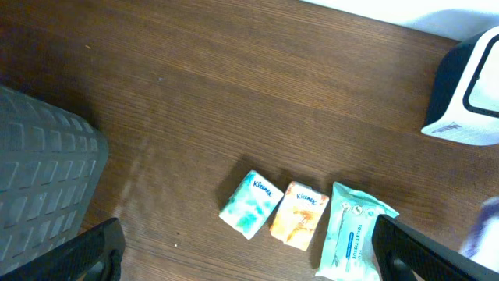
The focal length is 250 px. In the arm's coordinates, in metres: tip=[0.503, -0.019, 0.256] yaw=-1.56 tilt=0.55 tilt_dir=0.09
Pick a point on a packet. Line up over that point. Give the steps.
Packet: pixel (255, 198)
Going straight down, the gripper lands at: (257, 184)
Offset right in the image ≈ -0.003 m
Offset up in the image ≈ -0.019 m
Image right, in the arm's axes = (cos(yaw), sin(yaw)) = (cos(-1.56), sin(-1.56)) = (0.011, -1.000)
Image up, in the arm's axes = (-sin(yaw), cos(yaw)) = (1.000, 0.011)
Move = offset right · image right + offset up · image up = -0.003 · (0.011, -1.000) + (-0.019) · (1.000, 0.011) = (-0.019, 0.003) m
Goal = tip + move = (0.503, -0.019) + (-0.019, 0.003) = (0.484, -0.016) m
Distance to move = √((-0.019)² + 0.003²) = 0.019 m
Lined up before moving (within 0.02 m)? 0.019 < 0.02, so yes
